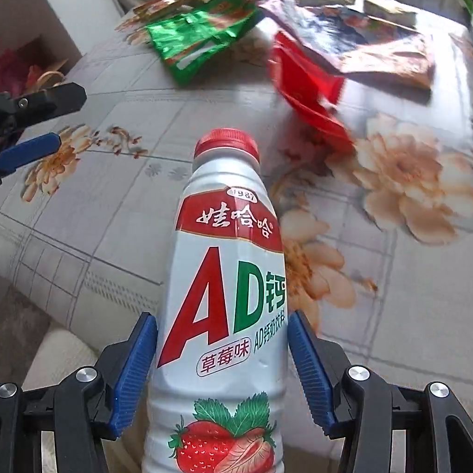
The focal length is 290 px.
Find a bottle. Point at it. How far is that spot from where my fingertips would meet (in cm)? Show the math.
Where the fingertips would meet: at (228, 328), depth ≈ 12.9 cm
Bottle: at (216, 387), depth ≈ 8.3 cm
Ahead = object depth - fingertip depth = 8.3 - 12.9 = -4.6 cm
Right of the fingertips ≈ -0.4 cm
Down from the fingertips ≈ 0.7 cm
Total distance = sqrt(ahead^2 + right^2 + down^2) = sqrt((-4.6)^2 + (-0.4)^2 + 0.7^2) = 4.7 cm
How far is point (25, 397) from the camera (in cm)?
6.3
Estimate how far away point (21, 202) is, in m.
0.24
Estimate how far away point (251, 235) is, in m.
0.11
